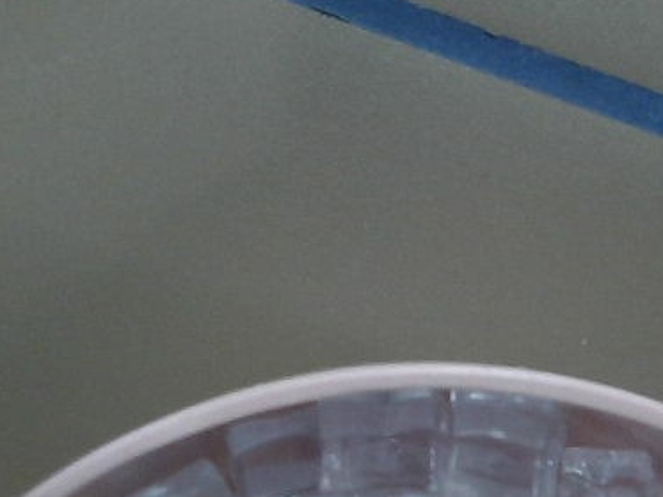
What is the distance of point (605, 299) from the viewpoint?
0.216 metres

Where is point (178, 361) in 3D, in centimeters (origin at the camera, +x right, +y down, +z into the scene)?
(-4.1, 3.0, 22.0)

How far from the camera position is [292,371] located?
8.63 inches

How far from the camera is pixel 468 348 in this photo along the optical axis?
21.8cm

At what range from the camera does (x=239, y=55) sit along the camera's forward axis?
21.4 centimetres

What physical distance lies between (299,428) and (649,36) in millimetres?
134

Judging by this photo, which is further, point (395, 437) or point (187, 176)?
point (187, 176)

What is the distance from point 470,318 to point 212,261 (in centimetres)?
7.0

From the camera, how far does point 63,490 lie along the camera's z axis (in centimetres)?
12.2

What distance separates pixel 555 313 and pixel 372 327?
0.049 meters

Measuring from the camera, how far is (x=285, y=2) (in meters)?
0.212

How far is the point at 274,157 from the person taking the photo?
0.707ft

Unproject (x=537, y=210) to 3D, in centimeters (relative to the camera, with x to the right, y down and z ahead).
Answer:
(5.4, -1.0, 21.5)

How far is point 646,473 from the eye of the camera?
0.169 metres

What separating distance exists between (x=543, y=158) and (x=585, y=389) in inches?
4.15

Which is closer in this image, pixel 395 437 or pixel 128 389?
pixel 395 437

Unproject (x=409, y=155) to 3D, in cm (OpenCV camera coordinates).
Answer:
(2.0, -2.4, 21.4)

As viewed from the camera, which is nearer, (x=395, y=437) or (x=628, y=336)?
(x=395, y=437)

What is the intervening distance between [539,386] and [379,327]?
0.101 meters

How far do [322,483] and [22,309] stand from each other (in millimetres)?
104

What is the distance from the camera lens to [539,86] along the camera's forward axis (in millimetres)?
212
